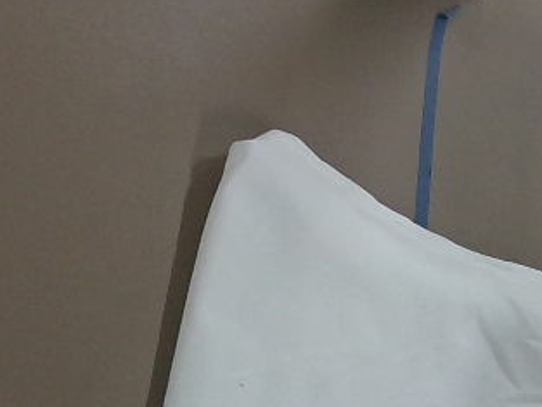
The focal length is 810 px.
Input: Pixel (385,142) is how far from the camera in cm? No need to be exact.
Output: 45 cm.
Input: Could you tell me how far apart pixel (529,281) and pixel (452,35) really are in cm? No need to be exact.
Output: 16 cm.
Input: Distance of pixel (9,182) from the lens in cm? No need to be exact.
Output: 33 cm.
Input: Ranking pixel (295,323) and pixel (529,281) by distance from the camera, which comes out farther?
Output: Pixel (529,281).
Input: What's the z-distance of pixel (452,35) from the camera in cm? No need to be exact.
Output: 50 cm.
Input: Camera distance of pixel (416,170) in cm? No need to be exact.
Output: 46 cm.
